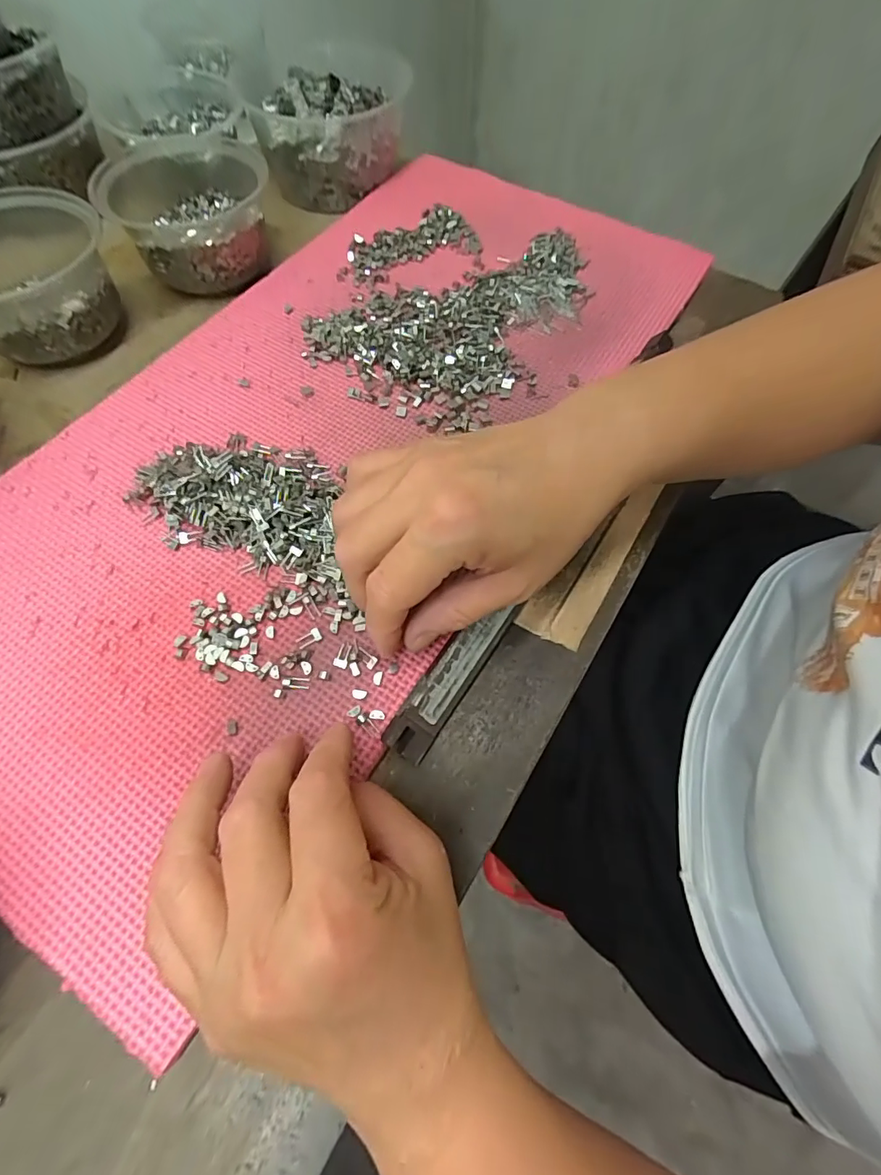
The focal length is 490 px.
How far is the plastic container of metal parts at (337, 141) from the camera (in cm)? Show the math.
Edges: (330, 41), (330, 214)
Physical size: about 14.2 cm
Size in the image = 214 - 41 = 173 px
Distance from the camera = focal length * physical size / size in the image = 490 * 14.2 / 173 = 40.2 cm
